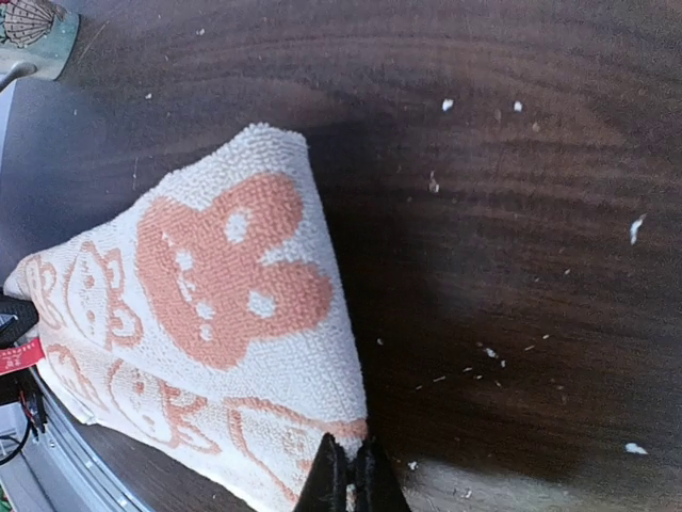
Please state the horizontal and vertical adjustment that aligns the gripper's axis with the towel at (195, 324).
Left by 4.9 centimeters, up by 2.5 centimeters.

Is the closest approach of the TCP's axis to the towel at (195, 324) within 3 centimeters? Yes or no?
No.

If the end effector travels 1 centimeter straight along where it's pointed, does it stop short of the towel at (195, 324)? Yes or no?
Yes.

